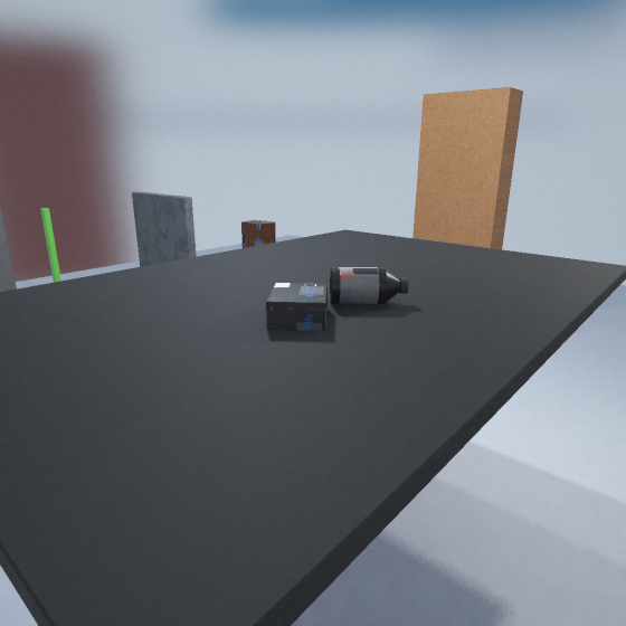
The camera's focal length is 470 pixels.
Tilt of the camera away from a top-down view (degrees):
71°
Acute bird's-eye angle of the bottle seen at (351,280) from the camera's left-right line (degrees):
1°
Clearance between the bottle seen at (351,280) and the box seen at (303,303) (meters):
0.008 metres
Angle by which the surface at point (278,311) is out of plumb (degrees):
0°
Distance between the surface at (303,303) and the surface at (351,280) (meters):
0.147 metres
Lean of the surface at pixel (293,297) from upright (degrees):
88°
